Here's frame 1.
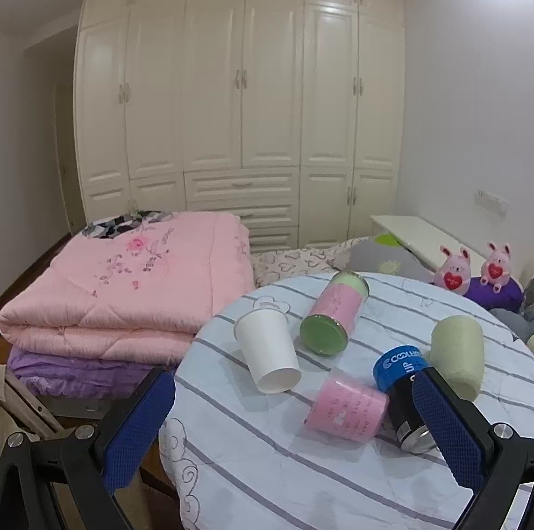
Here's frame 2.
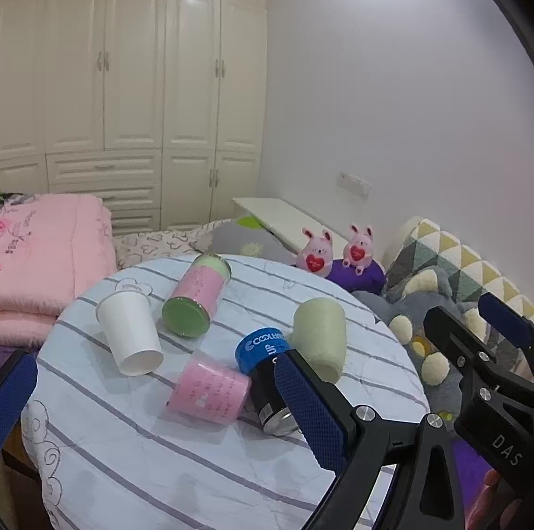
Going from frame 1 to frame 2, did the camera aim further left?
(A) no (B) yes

A

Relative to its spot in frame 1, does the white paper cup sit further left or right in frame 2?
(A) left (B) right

A

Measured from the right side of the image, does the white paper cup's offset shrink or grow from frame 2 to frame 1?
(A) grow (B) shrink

B

